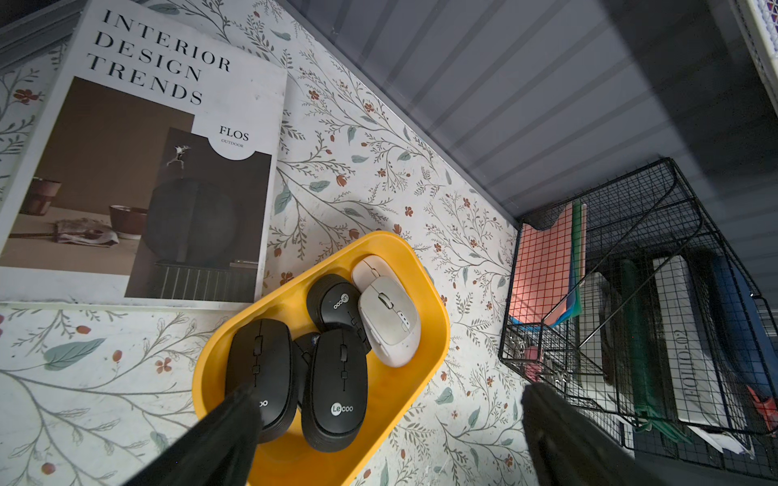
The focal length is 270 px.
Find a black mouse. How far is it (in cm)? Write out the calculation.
Location: (333, 407)
Opposite edges: (306, 385), (367, 394)
Size in pixels = sqrt((367 - 306)^2 + (394 - 385)^2) = 62 px
True size ≈ 5.7 cm
Depth = focal length * true size / size in pixels = 270 * 5.7 / 62 = 24.8 cm
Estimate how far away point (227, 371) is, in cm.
24.5
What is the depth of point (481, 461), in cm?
38.7
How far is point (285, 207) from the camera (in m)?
0.33
